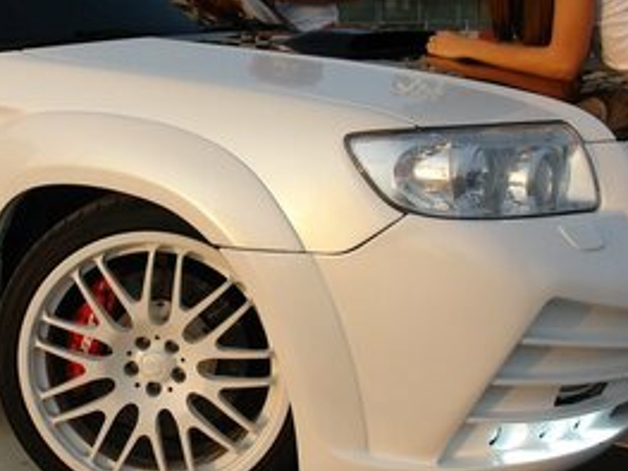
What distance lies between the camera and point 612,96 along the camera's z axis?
2915mm

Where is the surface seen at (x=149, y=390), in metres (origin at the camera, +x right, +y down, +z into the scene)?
(-0.39, 0.37, 2.71)

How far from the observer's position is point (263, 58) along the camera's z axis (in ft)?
9.40

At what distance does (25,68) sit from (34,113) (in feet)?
0.51

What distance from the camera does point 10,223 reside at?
2841 millimetres

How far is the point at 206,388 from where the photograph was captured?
8.62 feet

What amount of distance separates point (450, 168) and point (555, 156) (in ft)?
0.88

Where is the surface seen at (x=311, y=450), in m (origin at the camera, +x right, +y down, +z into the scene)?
(-0.01, 0.46, 2.48)

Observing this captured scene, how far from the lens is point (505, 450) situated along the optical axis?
2481 millimetres

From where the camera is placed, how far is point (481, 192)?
241 centimetres

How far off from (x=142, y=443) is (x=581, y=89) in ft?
4.64

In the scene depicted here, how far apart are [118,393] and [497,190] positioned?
1.02 meters

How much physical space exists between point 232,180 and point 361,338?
424 mm

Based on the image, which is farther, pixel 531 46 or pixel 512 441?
pixel 531 46

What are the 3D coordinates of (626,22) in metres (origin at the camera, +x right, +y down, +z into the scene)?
(0.79, -0.55, 3.03)

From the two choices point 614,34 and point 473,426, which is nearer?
point 473,426

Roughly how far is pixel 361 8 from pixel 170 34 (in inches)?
1293

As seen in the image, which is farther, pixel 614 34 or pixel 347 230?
pixel 614 34

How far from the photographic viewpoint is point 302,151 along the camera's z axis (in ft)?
7.87

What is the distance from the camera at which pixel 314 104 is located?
245 cm

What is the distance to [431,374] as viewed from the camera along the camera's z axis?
7.78ft
